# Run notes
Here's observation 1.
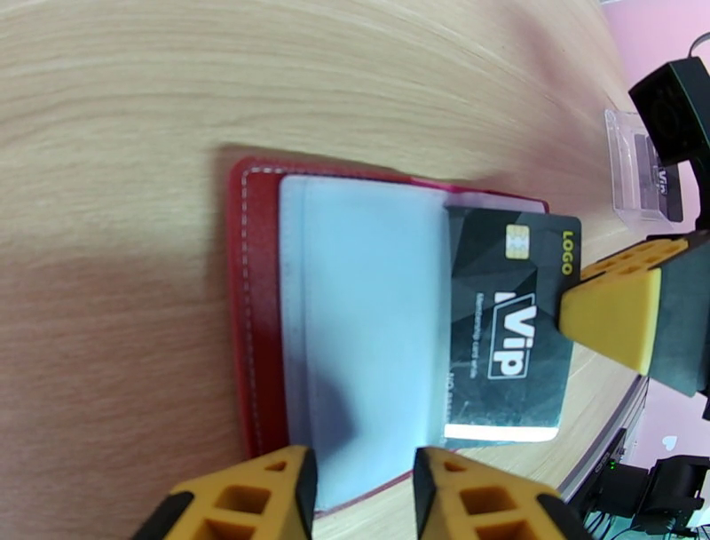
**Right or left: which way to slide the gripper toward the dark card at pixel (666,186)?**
Right, judging by the image.

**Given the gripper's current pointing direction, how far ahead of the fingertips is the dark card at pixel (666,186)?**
Roughly 21 cm ahead of the tips.

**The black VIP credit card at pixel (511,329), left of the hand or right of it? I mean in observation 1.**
The black VIP credit card at pixel (511,329)? right.

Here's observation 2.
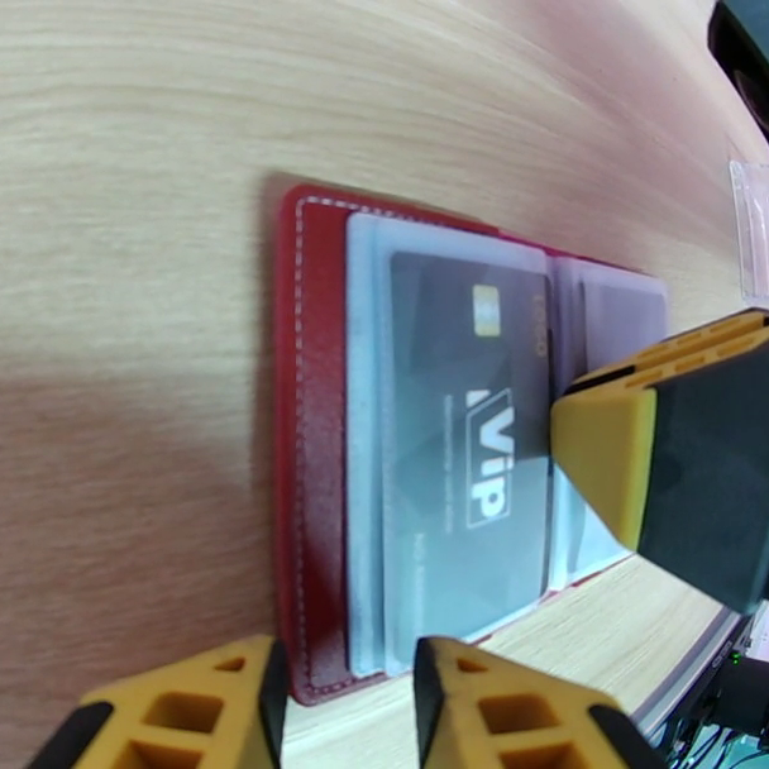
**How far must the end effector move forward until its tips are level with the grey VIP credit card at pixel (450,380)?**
About 4 cm.

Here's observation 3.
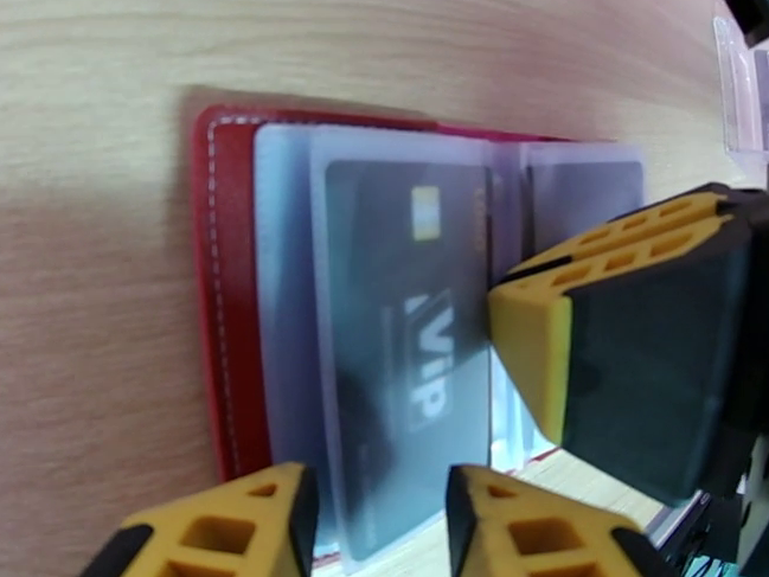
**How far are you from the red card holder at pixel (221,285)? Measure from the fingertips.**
Distance is 5 cm.

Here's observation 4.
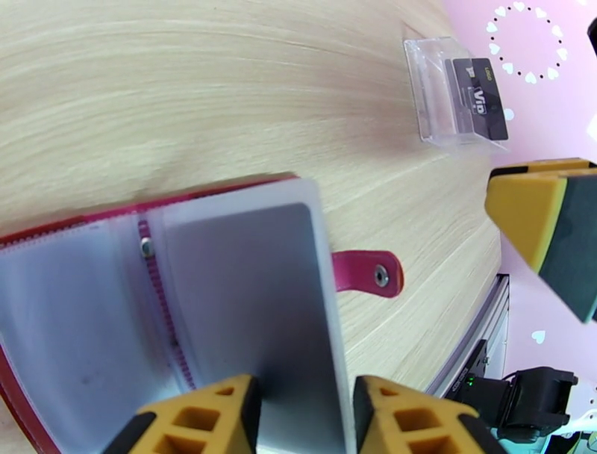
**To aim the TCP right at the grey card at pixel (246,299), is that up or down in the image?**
Should be up.

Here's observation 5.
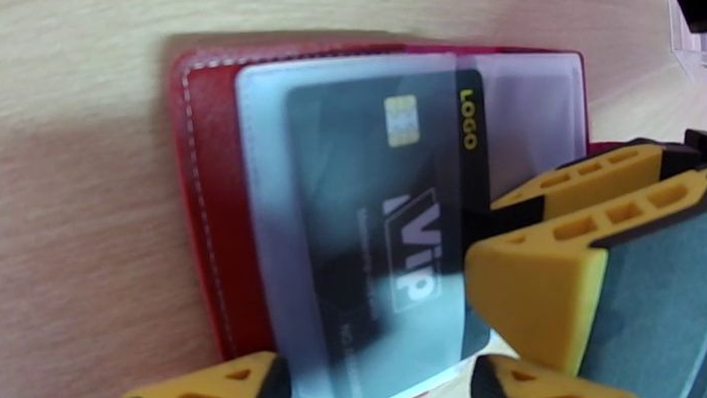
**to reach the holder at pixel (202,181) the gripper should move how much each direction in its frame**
4 cm left, 5 cm up and 1 cm forward, gripper frame.

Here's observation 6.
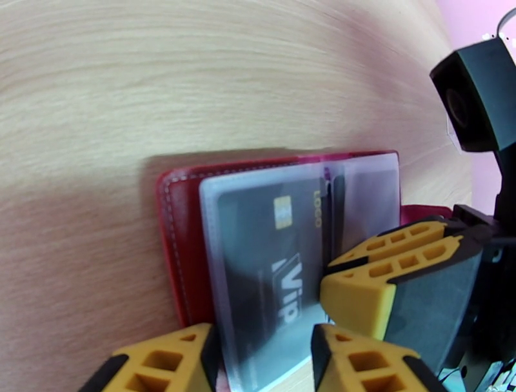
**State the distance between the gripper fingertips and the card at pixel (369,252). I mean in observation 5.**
Roughly 3 cm.

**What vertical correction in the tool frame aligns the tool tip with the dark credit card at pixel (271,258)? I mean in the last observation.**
The dark credit card at pixel (271,258) is 2 cm up.

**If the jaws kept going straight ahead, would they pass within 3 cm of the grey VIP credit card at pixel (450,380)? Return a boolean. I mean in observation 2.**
False

